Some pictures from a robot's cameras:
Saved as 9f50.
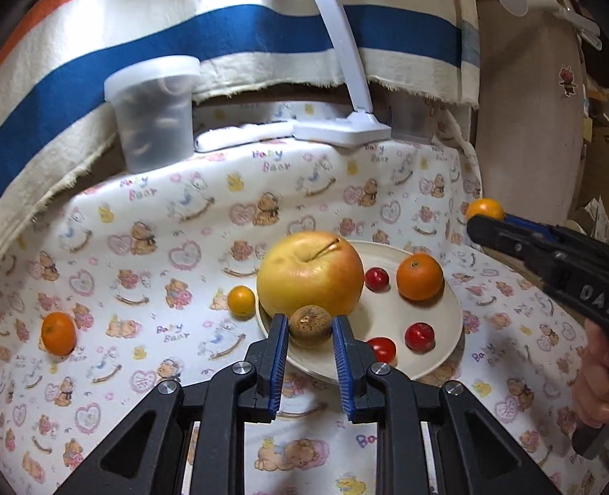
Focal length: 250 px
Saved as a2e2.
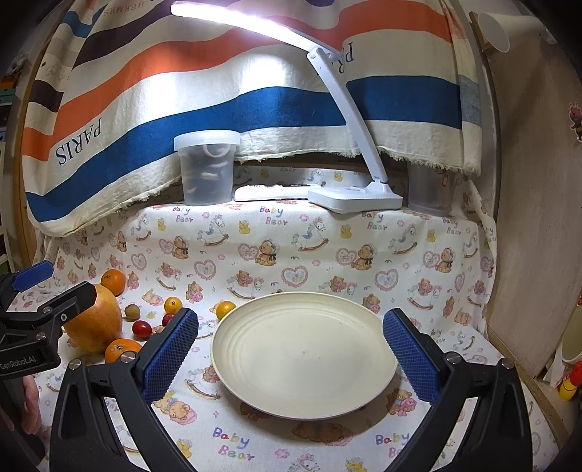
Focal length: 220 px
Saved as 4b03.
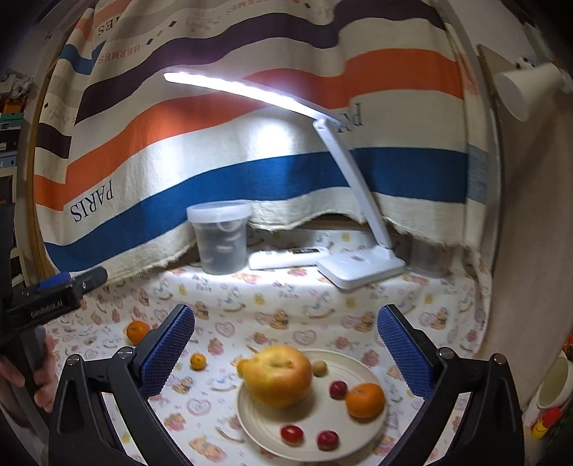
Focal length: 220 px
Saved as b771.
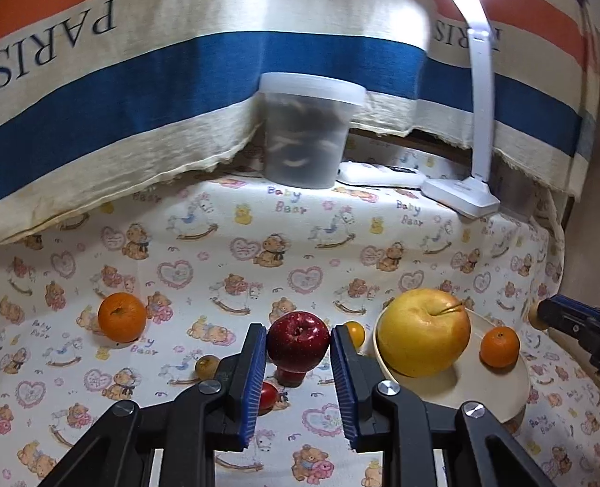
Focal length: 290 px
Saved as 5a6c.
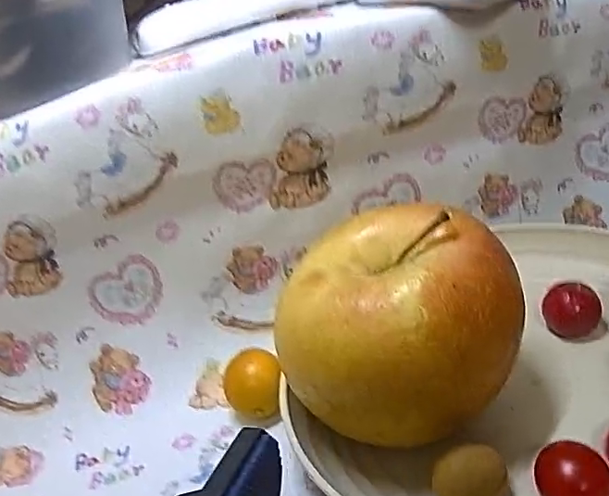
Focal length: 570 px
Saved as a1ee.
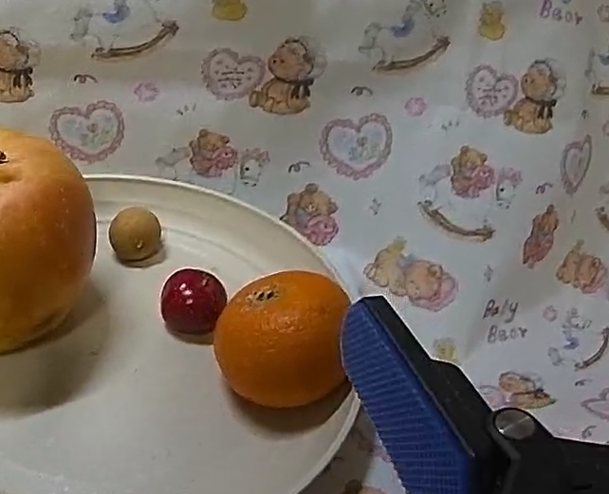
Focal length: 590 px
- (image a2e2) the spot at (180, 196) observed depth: 0.344 m
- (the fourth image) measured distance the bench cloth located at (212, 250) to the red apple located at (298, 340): 0.172 m
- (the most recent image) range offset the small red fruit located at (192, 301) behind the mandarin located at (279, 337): 0.035 m
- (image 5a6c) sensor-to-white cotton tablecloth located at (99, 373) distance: 0.258 m
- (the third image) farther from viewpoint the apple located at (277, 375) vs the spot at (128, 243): the spot at (128, 243)
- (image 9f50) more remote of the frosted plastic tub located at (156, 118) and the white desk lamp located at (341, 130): the white desk lamp
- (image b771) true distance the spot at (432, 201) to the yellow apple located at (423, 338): 0.175 m
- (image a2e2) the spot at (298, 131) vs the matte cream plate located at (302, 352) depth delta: 0.091 m
